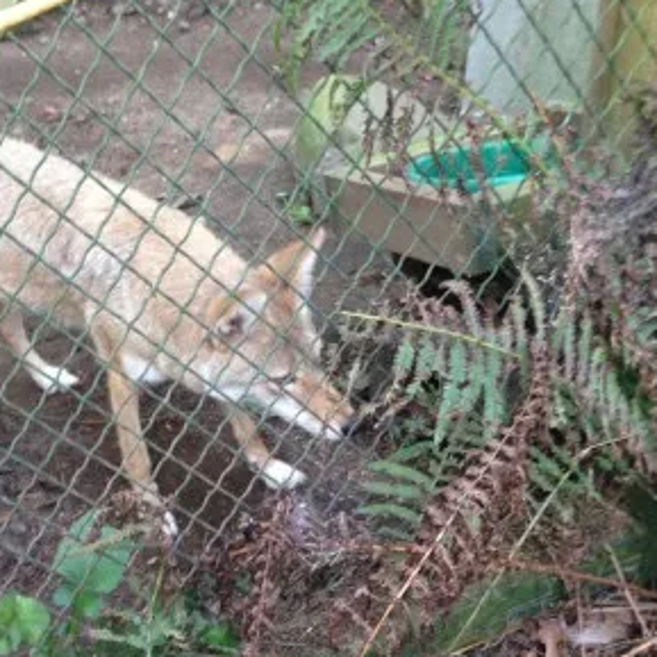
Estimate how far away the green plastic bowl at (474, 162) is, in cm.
321.0
